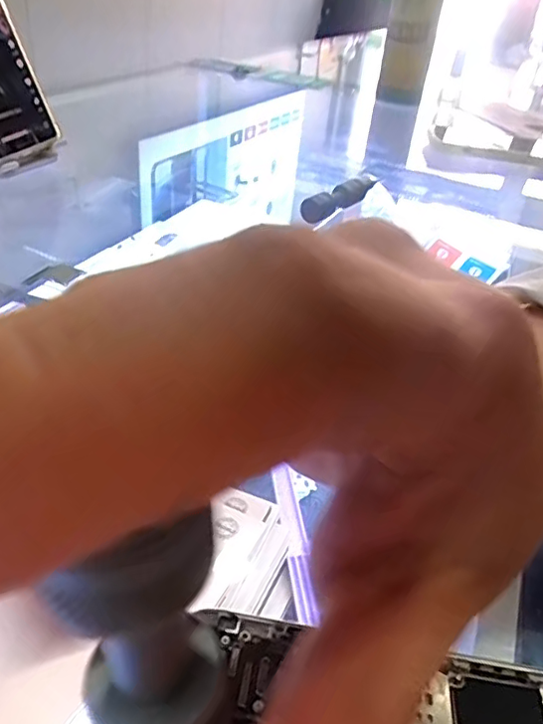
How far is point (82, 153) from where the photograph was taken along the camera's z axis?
214.3 centimetres

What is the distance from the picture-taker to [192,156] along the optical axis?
241.9 cm

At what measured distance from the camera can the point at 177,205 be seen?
242.4cm

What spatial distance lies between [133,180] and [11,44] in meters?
1.93

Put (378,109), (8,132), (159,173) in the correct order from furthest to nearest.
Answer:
(159,173) > (378,109) > (8,132)

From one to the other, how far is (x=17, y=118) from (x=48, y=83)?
208.2cm

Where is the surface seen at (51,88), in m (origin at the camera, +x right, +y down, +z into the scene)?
(-0.847, -1.054, 2.169)

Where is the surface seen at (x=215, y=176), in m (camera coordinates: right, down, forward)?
(-0.255, -0.842, 2.561)

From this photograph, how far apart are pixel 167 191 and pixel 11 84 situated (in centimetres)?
210.7

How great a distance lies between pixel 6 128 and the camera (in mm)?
387

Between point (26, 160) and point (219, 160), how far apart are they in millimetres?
2347

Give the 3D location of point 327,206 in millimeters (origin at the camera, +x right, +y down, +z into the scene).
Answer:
(38, -107, 386)

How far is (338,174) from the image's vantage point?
136.1 centimetres

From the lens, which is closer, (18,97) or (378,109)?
(18,97)

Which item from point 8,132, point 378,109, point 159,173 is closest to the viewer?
point 8,132

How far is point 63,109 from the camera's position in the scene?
6.754 feet

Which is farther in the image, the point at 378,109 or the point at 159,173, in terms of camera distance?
the point at 159,173

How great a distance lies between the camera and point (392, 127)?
77.5cm

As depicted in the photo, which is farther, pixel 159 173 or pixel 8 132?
pixel 159 173

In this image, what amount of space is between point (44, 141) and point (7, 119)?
3.0cm

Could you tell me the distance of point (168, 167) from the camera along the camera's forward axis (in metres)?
2.38

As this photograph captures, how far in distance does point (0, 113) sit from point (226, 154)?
244.1 cm

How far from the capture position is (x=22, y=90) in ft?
1.30
